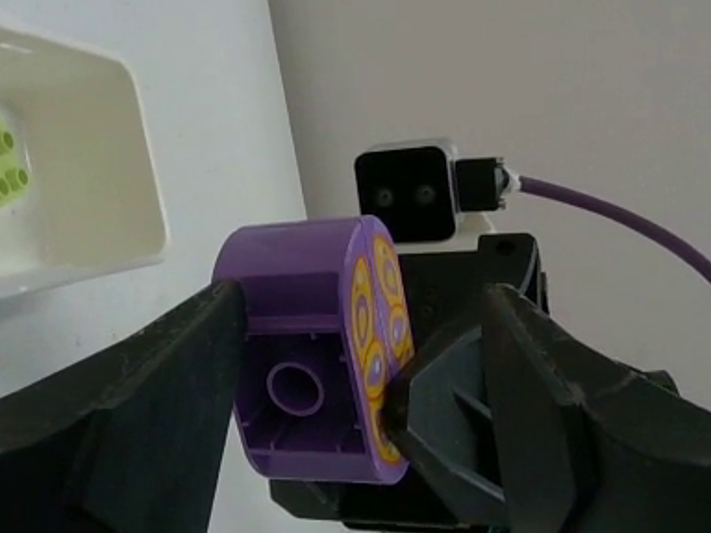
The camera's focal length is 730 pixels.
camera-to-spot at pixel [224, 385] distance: 13.4 cm.
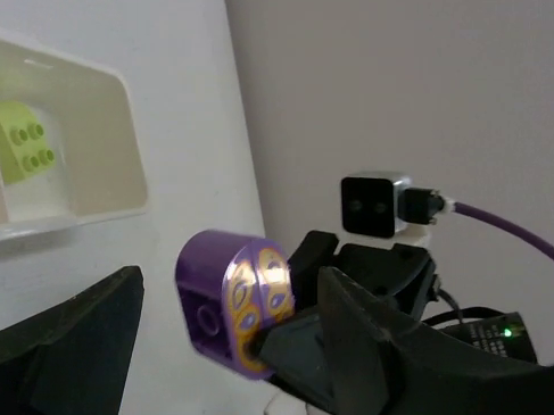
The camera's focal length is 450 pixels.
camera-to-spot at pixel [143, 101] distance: 44.3 cm.
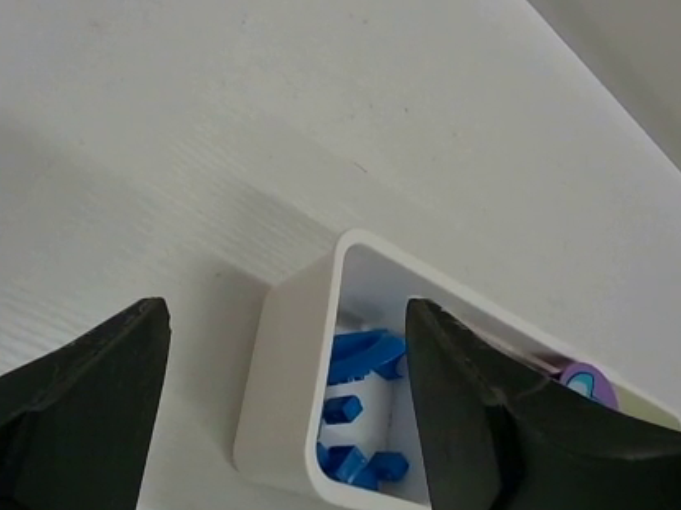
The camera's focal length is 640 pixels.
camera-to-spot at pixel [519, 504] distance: 7.2 cm.
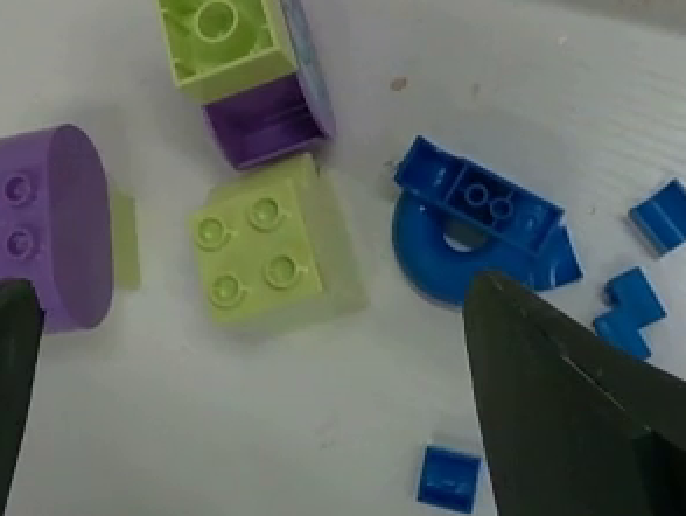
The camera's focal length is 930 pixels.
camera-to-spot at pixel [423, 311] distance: 28.8 cm.
